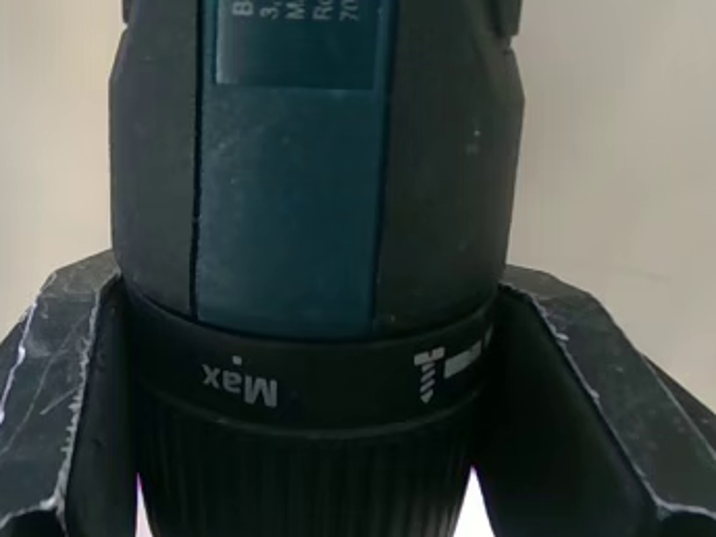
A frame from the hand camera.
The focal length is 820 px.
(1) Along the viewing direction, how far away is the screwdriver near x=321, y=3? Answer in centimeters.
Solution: About 6.0 cm.
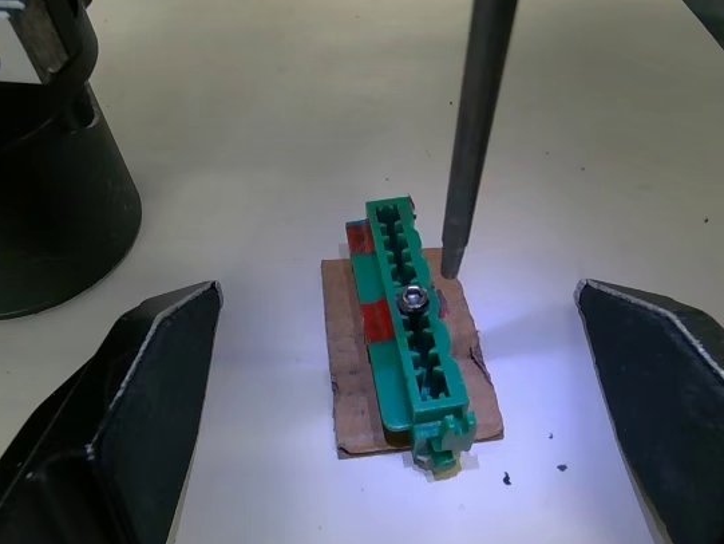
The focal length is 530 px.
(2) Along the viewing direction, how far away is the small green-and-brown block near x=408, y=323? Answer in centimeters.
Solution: About 8.8 cm.
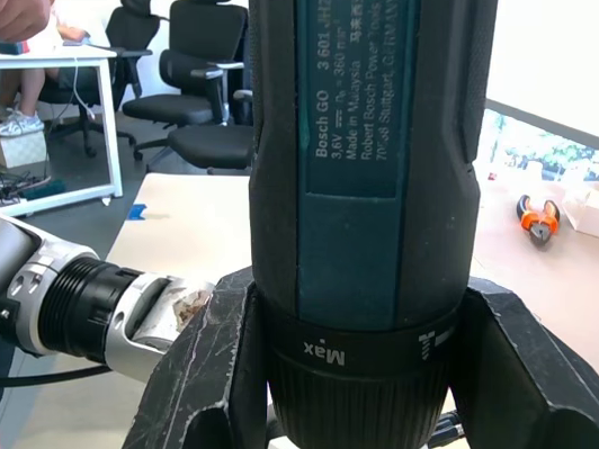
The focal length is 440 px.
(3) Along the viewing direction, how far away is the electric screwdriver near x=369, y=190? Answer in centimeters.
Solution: About 6.1 cm.
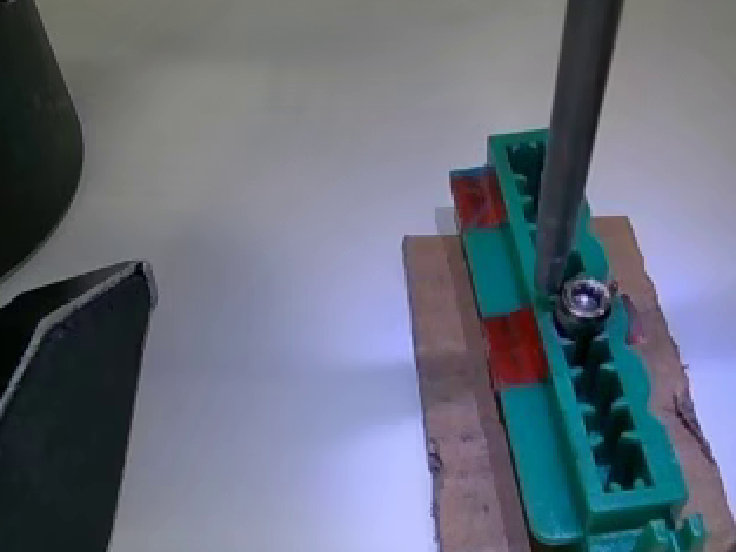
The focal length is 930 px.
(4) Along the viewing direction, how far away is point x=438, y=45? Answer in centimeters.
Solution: About 12.7 cm.
